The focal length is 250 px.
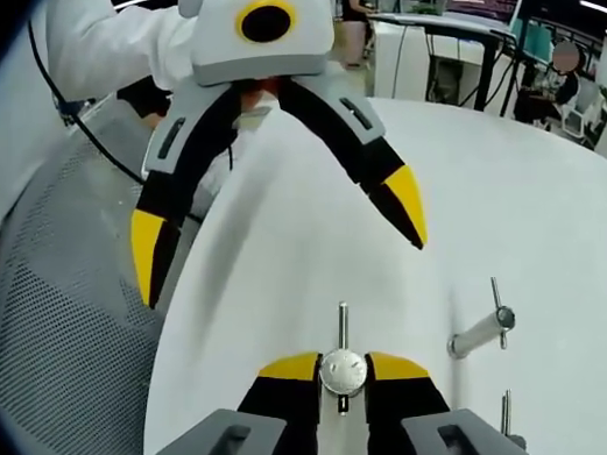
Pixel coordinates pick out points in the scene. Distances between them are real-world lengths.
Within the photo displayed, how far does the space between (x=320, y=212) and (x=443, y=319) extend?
140mm

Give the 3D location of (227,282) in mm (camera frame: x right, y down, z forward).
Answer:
(-63, 44, 194)

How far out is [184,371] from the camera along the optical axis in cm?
14.9

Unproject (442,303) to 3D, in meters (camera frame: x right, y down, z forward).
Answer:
(0.100, 0.055, 0.153)

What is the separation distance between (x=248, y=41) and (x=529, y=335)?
0.879 ft

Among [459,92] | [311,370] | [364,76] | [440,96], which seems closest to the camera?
[311,370]

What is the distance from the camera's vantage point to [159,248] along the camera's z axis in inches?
4.25

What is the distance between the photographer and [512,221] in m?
0.19

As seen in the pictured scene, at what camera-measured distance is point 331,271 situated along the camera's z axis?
186mm

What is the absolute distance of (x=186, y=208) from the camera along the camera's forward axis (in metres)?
0.13

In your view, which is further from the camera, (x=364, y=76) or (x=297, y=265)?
(x=364, y=76)

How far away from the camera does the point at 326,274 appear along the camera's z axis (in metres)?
0.19

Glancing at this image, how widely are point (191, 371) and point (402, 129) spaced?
1.204 feet

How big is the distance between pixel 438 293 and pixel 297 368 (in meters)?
0.12

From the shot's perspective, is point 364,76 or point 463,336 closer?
point 463,336

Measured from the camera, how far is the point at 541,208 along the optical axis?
18.8cm

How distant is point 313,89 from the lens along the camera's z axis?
0.430 feet

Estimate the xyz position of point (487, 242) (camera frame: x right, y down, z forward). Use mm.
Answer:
(164, 11, 177)

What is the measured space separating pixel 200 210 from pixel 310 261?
139 mm

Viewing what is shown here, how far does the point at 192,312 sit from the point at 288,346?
0.09 meters

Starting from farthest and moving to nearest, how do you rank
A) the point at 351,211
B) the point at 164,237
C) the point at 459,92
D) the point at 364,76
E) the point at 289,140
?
1. the point at 364,76
2. the point at 459,92
3. the point at 289,140
4. the point at 351,211
5. the point at 164,237

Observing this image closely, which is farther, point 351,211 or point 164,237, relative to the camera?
point 351,211

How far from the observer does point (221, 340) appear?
163 mm
